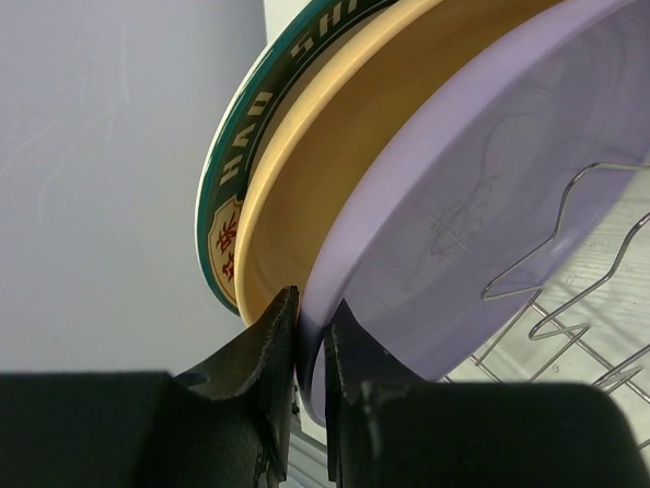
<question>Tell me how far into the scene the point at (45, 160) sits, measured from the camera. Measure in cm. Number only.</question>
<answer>32.4</answer>
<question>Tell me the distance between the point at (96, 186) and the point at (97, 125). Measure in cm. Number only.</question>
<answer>4.9</answer>
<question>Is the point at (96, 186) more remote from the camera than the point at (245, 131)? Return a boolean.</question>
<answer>true</answer>
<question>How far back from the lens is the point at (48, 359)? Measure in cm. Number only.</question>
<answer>34.0</answer>
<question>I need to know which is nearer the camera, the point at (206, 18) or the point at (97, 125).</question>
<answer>point at (97, 125)</answer>
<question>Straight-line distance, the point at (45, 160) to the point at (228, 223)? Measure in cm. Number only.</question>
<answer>24.7</answer>
